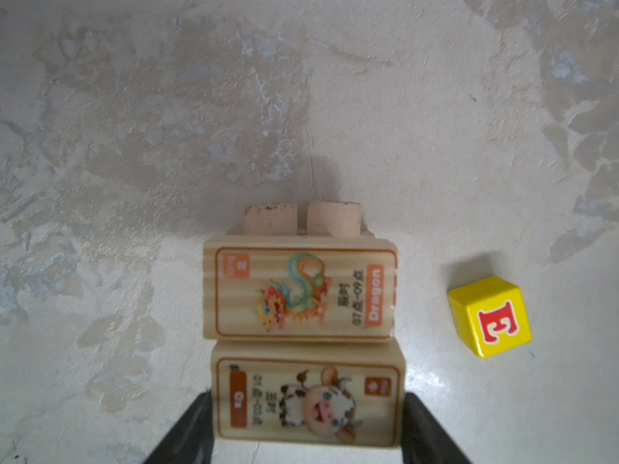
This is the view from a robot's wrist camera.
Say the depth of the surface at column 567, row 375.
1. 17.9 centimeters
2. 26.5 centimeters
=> 1
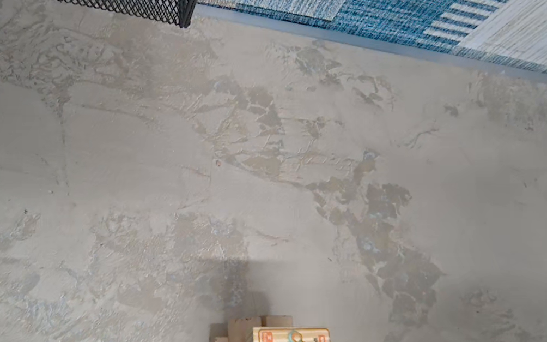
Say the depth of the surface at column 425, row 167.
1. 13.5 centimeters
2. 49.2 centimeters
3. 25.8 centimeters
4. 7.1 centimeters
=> 2
